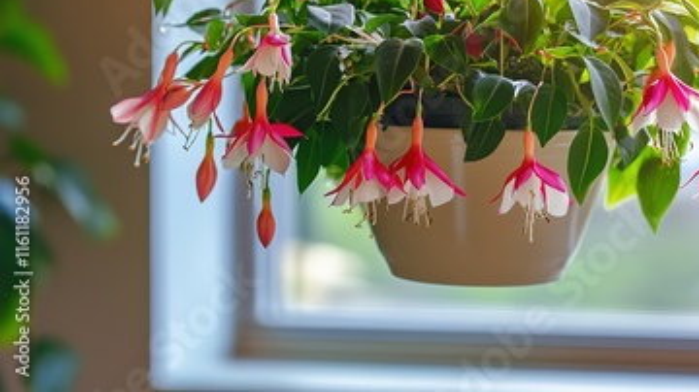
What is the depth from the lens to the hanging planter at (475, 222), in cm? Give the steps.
Opposite edges: (379, 206), (593, 206)
True span parallel to the image plane ≈ 14.2 cm
Span in pixels = 593 - 379 = 214 px
Focal length ≈ 2230 px
Distance = focal length · true span / span in pixels = 2230 · 14.2 / 214 = 148.0 cm
